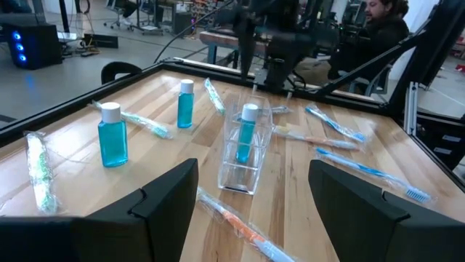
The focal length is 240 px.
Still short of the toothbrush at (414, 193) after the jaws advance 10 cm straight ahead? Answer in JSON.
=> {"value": true}
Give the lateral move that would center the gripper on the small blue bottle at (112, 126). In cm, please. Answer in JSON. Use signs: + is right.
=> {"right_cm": -17.1}
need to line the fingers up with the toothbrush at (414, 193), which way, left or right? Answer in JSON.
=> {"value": "right"}
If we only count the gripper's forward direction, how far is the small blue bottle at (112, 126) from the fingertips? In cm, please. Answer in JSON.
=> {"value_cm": 19.5}
